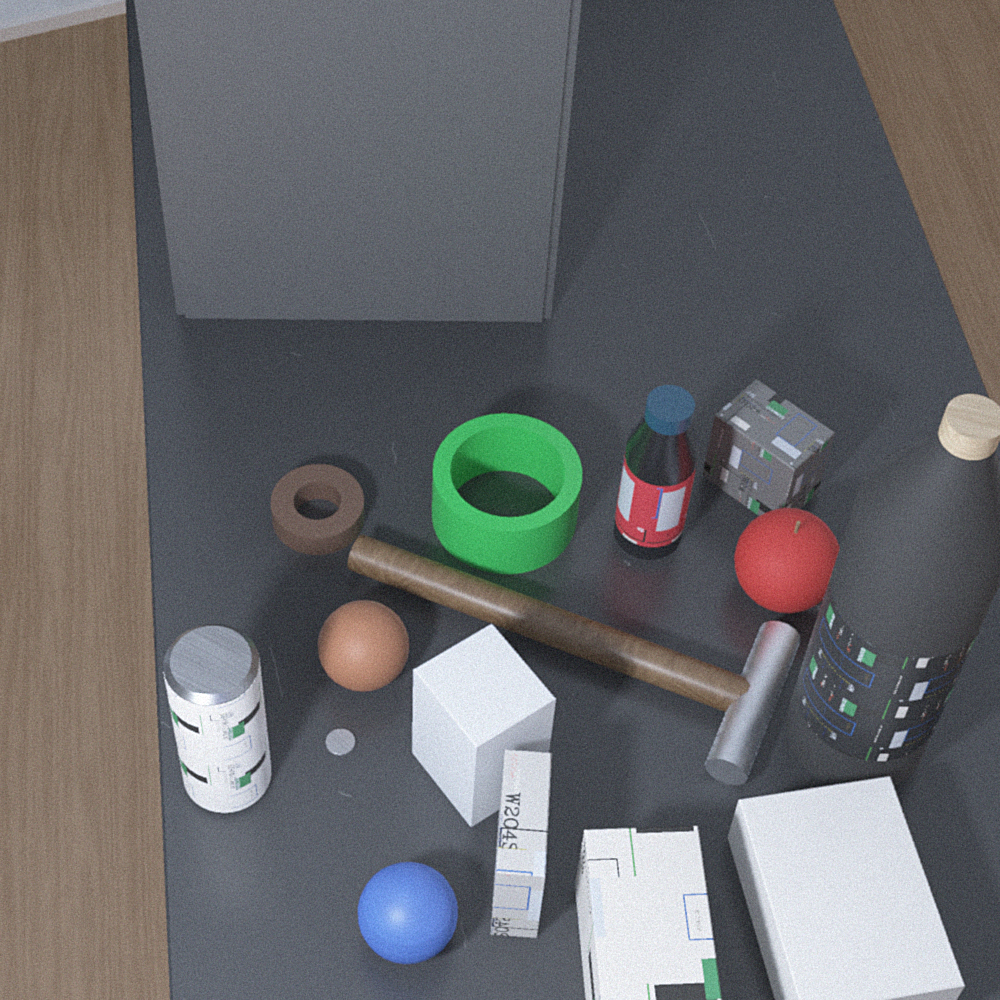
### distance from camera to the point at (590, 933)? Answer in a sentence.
The distance from the camera to the point at (590, 933) comes out to 104.7 centimeters.

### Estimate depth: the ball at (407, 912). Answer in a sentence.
The distance from the camera to the ball at (407, 912) comes out to 104.7 centimeters.

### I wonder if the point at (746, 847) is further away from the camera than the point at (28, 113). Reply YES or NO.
NO

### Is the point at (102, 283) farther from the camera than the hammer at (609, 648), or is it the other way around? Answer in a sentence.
Of the pair the point at (102, 283) and the hammer at (609, 648), the one farther out is the point at (102, 283).

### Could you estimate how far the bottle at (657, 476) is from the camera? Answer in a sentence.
Relative to the camera, the bottle at (657, 476) sits at a depth of 119.4 centimeters.

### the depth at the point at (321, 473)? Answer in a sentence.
The distance from the camera to the point at (321, 473) comes out to 127.4 centimeters.

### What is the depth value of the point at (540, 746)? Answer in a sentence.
The point at (540, 746) appears at a camera distance of 112.0 centimeters.

